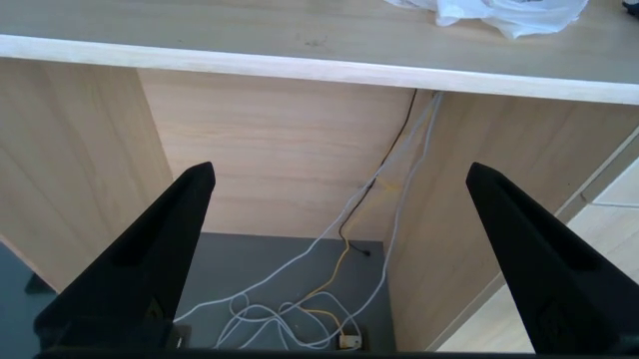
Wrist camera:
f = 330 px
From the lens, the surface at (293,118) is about 879mm away.
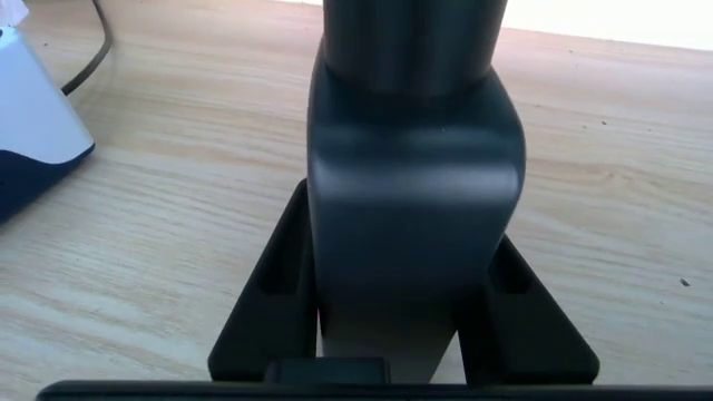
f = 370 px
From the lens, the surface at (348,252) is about 69mm away.
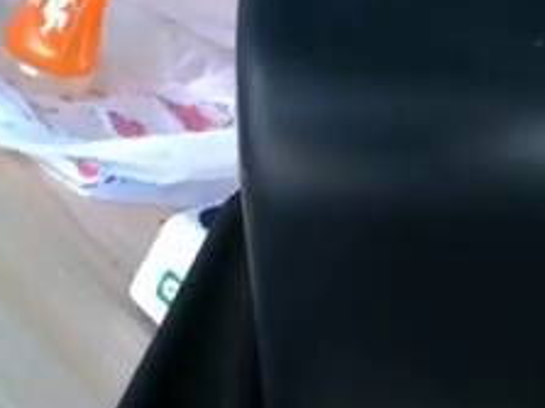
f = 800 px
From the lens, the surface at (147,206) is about 537mm away.
